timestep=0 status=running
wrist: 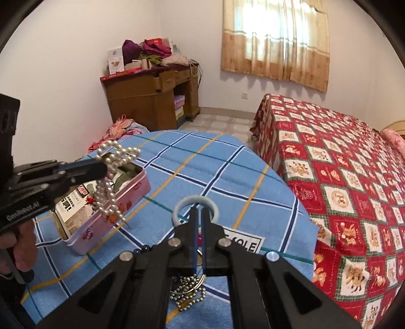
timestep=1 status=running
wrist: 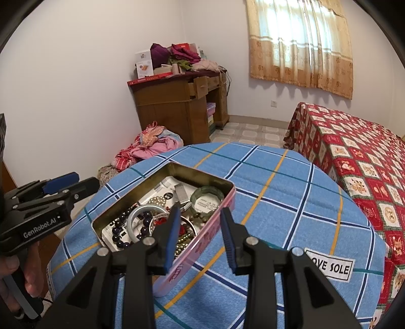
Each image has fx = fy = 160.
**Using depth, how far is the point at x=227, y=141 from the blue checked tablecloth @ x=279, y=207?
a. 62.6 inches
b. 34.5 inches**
a

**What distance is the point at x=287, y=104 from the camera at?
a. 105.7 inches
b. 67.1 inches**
b

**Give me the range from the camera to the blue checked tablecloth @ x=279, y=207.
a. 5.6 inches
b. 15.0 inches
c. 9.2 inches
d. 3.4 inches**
c

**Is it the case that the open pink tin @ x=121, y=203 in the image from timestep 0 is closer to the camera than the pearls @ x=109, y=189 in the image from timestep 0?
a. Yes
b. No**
b

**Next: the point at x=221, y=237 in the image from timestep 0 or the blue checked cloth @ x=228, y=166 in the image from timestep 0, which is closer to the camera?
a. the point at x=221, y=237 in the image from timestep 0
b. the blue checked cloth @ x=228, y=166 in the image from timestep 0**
a

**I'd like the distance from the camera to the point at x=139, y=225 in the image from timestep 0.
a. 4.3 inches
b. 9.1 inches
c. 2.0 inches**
b

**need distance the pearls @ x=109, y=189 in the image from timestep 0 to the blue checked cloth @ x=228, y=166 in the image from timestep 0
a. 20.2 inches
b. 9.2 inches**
b

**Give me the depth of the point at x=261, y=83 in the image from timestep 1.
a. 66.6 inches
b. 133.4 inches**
a

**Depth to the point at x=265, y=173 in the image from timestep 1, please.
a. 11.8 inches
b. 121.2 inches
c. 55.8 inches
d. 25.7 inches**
a

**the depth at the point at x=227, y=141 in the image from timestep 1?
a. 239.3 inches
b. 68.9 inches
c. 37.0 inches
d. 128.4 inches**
b

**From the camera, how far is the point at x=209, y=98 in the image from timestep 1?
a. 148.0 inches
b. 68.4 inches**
b

